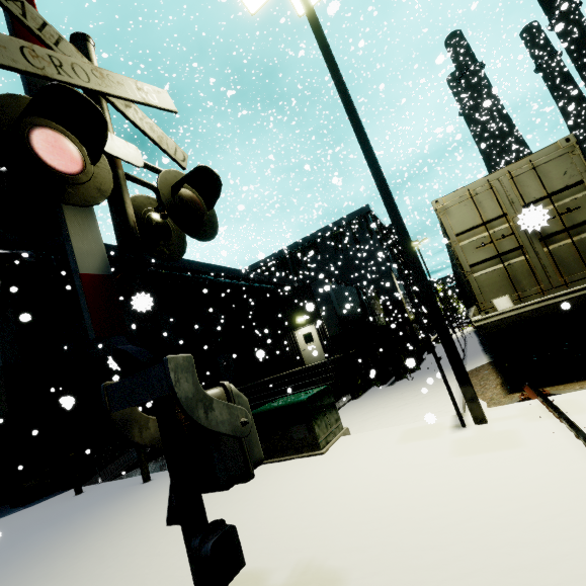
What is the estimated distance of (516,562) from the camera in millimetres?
2131

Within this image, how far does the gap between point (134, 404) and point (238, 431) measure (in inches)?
30.1

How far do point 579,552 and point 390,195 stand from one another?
491 cm

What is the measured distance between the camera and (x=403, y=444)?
5.06 metres

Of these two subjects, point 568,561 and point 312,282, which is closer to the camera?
point 568,561

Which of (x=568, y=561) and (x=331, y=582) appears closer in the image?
(x=568, y=561)

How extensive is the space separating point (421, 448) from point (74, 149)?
525 cm

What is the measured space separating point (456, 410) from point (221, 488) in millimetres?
4103

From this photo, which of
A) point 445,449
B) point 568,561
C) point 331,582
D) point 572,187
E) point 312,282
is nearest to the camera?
point 568,561

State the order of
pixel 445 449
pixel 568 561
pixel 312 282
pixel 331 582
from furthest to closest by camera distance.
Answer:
pixel 312 282, pixel 445 449, pixel 331 582, pixel 568 561

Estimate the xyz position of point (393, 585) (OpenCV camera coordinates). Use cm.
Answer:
(70, 206, 224)

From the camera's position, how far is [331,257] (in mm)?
38421

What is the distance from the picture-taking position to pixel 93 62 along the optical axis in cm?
298

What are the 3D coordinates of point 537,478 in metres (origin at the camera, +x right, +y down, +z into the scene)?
(2.26, 1.72, 3.03)

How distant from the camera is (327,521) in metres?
3.40

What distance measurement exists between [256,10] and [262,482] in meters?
10.0

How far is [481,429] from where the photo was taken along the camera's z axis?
4679 millimetres

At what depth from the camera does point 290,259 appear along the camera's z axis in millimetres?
40128

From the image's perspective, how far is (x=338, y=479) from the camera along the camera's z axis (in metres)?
4.44

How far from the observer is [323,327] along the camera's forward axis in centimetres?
2105

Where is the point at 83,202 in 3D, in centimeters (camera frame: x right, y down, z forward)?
(-139, -59, 211)

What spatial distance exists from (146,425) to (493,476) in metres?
3.38
